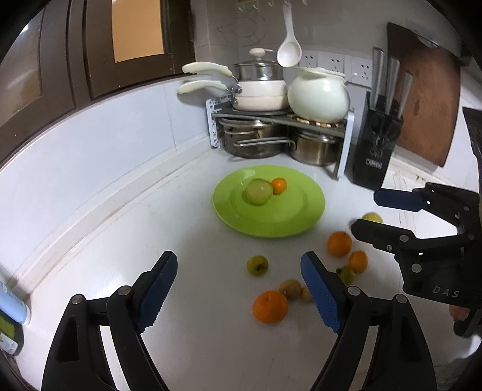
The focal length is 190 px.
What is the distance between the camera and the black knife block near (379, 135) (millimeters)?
290 mm
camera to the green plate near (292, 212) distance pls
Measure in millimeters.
333 mm
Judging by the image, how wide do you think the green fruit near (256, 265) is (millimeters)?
29 mm
